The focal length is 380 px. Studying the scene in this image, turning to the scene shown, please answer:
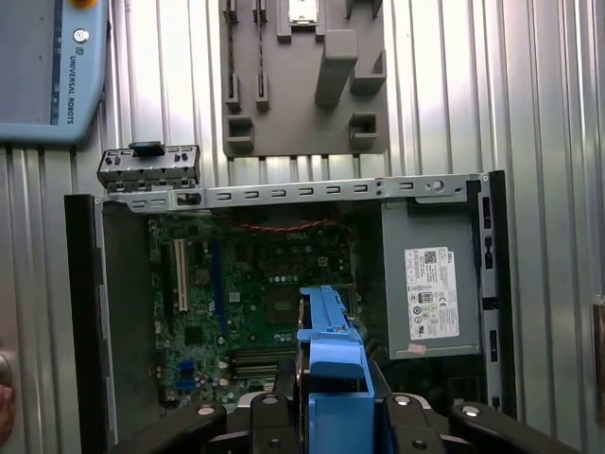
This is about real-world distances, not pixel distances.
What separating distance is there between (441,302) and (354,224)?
0.164m

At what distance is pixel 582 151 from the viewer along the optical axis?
48.2 centimetres

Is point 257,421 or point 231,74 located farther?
point 231,74

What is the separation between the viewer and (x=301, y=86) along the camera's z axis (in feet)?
1.525

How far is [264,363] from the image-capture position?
0.454 m

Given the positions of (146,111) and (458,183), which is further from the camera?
(146,111)

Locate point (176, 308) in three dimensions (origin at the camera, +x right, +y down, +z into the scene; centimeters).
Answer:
(-15.4, 9.3, 45.4)

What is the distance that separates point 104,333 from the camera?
0.304 m

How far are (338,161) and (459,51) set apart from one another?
0.213m

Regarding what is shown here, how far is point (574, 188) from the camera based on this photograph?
481 millimetres

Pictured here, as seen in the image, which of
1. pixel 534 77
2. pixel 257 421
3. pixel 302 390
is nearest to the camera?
pixel 257 421

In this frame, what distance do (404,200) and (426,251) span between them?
4.8 cm

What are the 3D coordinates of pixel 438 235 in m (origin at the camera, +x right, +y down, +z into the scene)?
(0.116, 0.002, 0.319)

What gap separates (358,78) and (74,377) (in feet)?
1.681

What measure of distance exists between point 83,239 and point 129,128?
223mm

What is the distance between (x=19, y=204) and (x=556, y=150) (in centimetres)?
69.1

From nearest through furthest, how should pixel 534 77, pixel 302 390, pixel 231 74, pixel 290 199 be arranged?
1. pixel 302 390
2. pixel 290 199
3. pixel 231 74
4. pixel 534 77

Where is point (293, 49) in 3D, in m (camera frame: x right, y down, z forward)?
(-0.011, -0.227, 0.464)

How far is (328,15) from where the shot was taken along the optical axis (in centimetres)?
45.9

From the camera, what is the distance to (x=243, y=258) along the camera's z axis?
456 mm

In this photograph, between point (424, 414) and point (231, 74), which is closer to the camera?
point (424, 414)

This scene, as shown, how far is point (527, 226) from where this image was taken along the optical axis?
480 mm

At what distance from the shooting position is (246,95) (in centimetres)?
46.1
